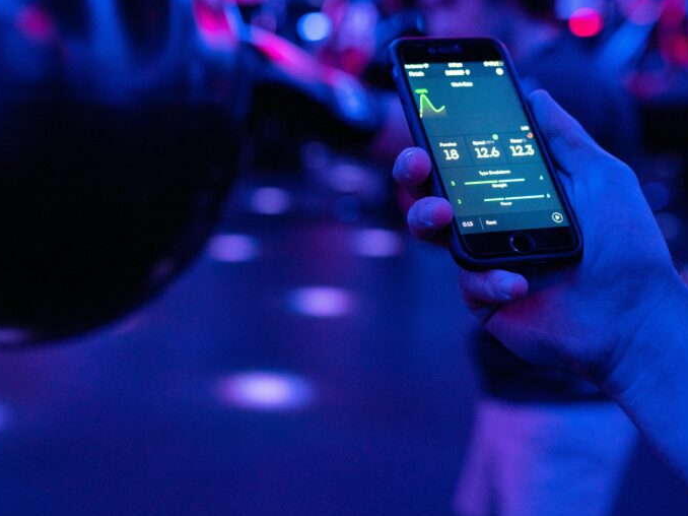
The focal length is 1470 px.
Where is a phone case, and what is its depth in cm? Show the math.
Position in the image: (439, 187)
Edge pixels: (415, 38), (536, 264)
Span in pixels = sqrt((536 - 415)^2 + (264 - 38)^2) = 256 px
Actual span: about 14.3 cm
Distance = focal length * actual span / span in pixels = 1470 * 14.3 / 256 = 82.1 cm
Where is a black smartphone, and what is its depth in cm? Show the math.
Position in the image: (486, 154)
Edge pixels: (427, 38), (538, 262)
Span in pixels = sqrt((538 - 427)^2 + (262 - 38)^2) = 250 px
Actual span: about 14.8 cm
Distance = focal length * actual span / span in pixels = 1470 * 14.8 / 250 = 87.0 cm
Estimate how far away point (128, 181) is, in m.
0.95
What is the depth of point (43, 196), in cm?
92.7
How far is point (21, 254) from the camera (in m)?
0.94
